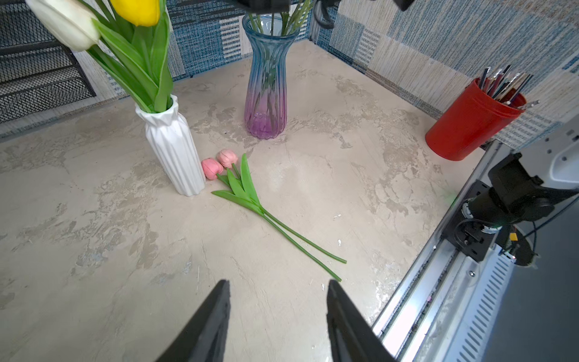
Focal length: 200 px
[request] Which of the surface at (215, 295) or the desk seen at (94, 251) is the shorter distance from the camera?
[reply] The surface at (215, 295) is the nearer one.
